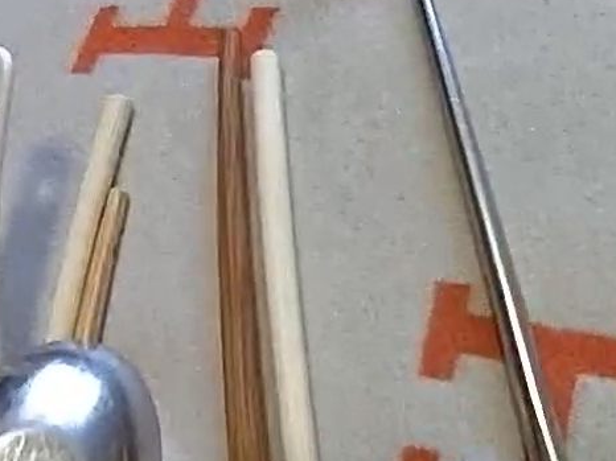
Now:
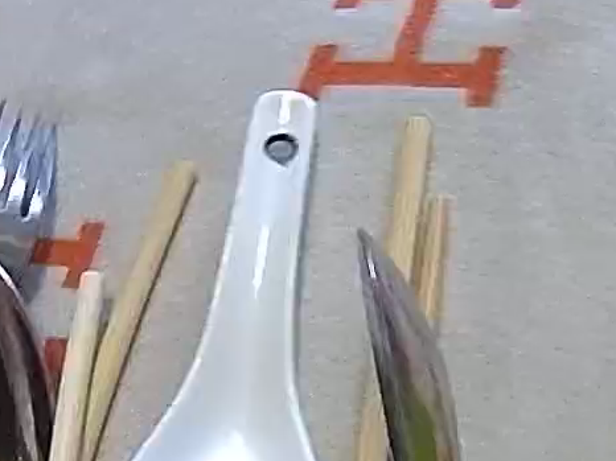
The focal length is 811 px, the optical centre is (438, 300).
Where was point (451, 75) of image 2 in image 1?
[217, 42]
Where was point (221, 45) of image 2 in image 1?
[22, 5]
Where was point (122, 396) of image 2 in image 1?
out of view
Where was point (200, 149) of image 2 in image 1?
out of view
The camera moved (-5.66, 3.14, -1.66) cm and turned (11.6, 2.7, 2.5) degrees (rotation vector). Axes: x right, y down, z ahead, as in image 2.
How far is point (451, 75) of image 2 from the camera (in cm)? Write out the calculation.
Same point in image 1: (217, 42)
Lens distortion: too large to triangulate
Depth by eye ≈ 17.6 cm
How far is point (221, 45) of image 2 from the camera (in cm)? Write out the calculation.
Same point in image 1: (22, 5)
Lens distortion: too large to triangulate
Depth by eye ≈ 19.0 cm
